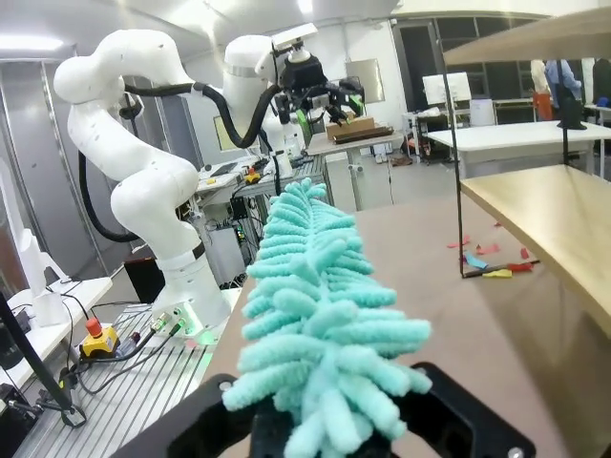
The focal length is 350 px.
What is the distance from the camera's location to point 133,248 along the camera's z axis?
4482mm

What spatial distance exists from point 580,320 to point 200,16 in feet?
14.68

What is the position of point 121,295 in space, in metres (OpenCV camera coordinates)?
(-1.861, 0.590, 3.095)

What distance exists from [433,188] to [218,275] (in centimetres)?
253.9

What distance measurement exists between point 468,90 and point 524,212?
17.724 ft

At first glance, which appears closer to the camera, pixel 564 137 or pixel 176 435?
pixel 176 435

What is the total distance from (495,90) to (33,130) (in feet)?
22.96

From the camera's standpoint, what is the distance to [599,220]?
25.5 centimetres

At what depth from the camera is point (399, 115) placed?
587.1cm

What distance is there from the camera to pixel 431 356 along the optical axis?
0.38m

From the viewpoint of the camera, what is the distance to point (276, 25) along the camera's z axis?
14.904 feet

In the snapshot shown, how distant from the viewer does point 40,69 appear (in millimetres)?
2582

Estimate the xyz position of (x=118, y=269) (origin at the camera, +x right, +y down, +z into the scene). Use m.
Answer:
(-2.393, 0.417, 3.934)

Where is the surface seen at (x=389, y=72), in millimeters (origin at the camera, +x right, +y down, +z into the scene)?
(1493, -2940, 5526)

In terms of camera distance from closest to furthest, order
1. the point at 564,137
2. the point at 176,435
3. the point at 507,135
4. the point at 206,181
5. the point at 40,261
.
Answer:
the point at 176,435 → the point at 564,137 → the point at 40,261 → the point at 507,135 → the point at 206,181

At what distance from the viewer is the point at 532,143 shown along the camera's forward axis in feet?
4.29

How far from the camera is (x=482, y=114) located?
4.36 m

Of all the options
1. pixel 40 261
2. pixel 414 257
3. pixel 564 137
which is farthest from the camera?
pixel 40 261

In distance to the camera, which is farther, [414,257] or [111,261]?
[111,261]

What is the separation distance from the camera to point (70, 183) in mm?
3276

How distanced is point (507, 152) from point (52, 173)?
13.204 ft

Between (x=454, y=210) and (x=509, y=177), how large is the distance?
355mm

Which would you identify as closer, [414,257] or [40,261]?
[414,257]
